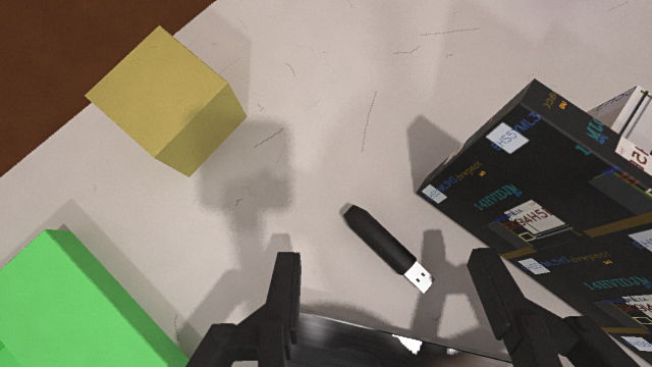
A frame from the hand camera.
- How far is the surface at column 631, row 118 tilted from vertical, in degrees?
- 90 deg
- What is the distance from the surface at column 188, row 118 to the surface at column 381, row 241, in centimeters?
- 10 cm
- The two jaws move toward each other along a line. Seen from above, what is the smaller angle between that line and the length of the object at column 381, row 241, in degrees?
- 45 deg
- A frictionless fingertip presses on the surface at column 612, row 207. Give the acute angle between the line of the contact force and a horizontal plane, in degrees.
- 13 deg
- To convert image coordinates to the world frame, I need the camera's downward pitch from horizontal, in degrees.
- 79 deg
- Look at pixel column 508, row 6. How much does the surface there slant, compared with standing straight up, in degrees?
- 90 deg
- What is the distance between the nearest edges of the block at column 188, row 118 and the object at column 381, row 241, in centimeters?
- 7 cm
